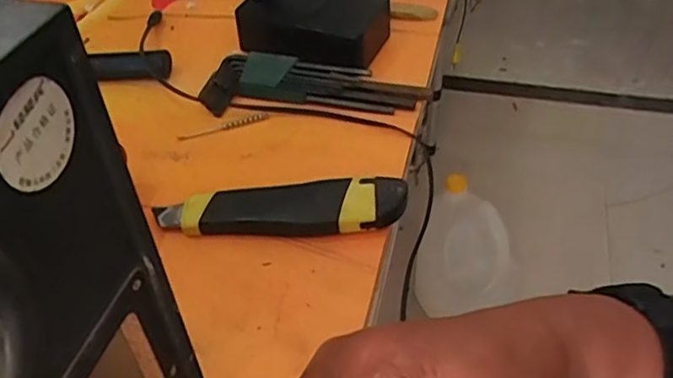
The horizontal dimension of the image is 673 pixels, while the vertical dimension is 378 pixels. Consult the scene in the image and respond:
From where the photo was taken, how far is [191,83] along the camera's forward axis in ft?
1.729

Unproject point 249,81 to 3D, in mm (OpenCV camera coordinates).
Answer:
(-70, -86, 493)

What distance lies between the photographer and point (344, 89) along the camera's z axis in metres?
0.484

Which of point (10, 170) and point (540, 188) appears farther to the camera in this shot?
point (540, 188)

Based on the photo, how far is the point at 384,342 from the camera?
0.209m

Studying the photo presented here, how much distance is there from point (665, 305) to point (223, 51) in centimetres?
39.7

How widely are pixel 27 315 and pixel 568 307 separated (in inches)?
8.04

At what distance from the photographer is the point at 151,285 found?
215mm

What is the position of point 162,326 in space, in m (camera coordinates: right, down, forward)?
(-0.064, 0.050, 0.226)

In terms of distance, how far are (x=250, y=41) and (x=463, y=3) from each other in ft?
1.857

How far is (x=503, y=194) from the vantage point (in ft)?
3.675

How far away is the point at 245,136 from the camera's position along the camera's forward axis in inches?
18.26

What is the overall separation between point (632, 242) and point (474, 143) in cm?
32.6

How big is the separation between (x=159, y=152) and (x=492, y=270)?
1.748 feet

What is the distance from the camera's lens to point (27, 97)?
0.145 m

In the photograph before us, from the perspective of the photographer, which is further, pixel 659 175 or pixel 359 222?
pixel 659 175

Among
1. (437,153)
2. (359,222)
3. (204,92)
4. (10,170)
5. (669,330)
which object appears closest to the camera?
(10,170)

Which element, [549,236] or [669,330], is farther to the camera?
[549,236]

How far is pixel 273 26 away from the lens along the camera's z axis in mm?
528

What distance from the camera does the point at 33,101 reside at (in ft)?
0.483

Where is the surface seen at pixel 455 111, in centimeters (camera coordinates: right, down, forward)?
(23.3, -15.1, 121.0)

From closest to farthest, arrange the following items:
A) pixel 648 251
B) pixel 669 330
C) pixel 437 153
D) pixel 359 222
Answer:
pixel 669 330 → pixel 359 222 → pixel 648 251 → pixel 437 153

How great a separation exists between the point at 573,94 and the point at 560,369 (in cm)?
114.5
